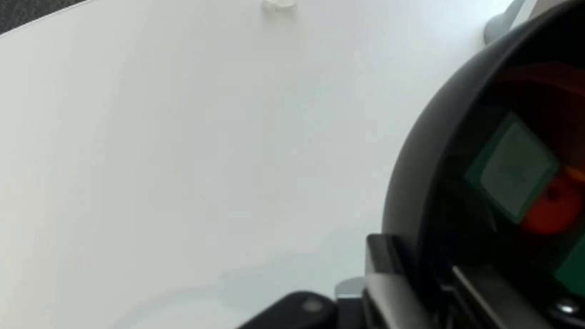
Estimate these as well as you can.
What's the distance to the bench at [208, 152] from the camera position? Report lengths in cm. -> approximately 26.8 cm
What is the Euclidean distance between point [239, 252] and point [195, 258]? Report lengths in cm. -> approximately 2.3 cm
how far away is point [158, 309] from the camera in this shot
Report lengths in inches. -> approximately 10.9 in
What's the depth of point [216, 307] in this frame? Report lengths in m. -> approximately 0.281 m
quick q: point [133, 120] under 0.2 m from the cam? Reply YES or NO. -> NO
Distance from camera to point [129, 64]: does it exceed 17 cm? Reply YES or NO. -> YES
